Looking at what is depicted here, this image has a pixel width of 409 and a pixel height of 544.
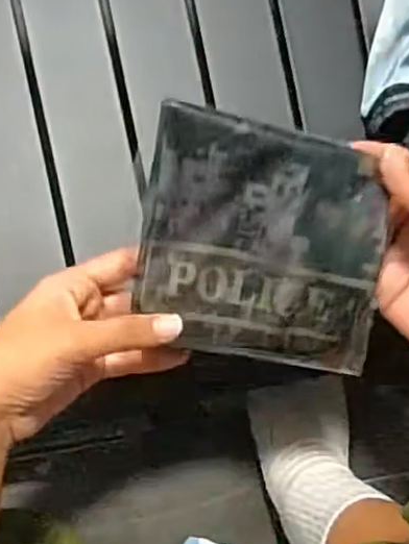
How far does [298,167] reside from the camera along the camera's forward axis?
1.128ft

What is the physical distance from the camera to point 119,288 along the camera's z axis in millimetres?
375

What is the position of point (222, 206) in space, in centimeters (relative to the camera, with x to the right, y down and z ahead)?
(0.9, -3.0, 35.2)

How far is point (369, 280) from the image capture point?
13.63 inches

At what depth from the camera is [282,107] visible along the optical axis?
1.664 feet

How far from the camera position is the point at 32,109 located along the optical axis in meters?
0.48

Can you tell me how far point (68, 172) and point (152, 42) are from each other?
108mm

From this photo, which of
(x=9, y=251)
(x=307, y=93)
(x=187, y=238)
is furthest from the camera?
(x=307, y=93)

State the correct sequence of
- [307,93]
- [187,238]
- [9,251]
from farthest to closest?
[307,93] → [9,251] → [187,238]

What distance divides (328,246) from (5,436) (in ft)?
0.62

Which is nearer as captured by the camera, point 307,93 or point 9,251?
point 9,251

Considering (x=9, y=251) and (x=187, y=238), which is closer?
(x=187, y=238)

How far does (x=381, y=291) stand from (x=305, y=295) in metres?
0.06

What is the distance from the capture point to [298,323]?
366mm

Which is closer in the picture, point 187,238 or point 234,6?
point 187,238

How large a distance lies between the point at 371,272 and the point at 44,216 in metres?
0.23

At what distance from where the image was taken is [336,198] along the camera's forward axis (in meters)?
0.35

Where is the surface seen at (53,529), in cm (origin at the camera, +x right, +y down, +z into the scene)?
(-10.6, 18.1, 45.1)

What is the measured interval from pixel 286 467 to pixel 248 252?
21.0cm

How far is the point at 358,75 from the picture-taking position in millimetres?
514

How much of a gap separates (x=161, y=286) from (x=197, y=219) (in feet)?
0.13

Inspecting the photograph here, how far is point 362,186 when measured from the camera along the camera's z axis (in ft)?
1.15

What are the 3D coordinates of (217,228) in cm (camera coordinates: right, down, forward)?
(0.7, -2.0, 35.5)
